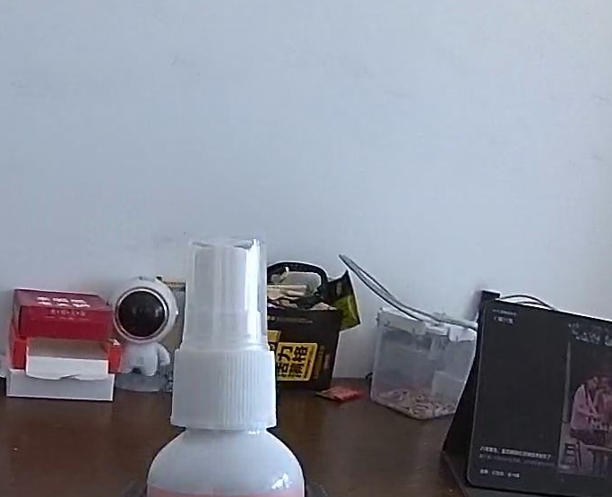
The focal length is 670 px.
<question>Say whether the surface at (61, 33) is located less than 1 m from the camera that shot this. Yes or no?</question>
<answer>Yes</answer>
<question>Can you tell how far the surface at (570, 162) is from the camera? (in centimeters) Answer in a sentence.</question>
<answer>In camera coordinates, the surface at (570, 162) has a depth of 112.4 cm.</answer>
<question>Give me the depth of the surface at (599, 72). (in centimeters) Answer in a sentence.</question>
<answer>Looking through the camera, the surface at (599, 72) is about 113.0 cm away.</answer>
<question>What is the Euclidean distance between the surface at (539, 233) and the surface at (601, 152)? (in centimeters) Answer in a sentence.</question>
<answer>The distance separating the surface at (539, 233) and the surface at (601, 152) is roughly 22.0 cm.</answer>
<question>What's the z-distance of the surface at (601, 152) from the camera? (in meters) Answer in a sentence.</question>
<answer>The camera is separated from the surface at (601, 152) by 1.159 m.</answer>
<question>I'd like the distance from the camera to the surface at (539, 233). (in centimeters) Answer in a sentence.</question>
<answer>From the lens, the surface at (539, 233) is about 111.2 cm away.</answer>
